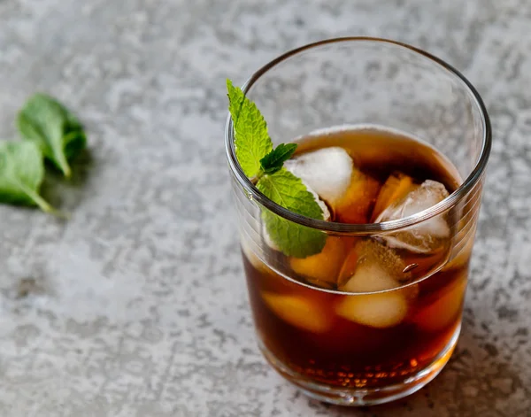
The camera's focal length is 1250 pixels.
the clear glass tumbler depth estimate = 0.402 m
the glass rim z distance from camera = 0.369 m
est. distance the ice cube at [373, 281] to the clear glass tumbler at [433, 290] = 0.024 m
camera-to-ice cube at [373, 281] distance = 0.389 m
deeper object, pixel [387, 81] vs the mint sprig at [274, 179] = Pixel [387, 81]
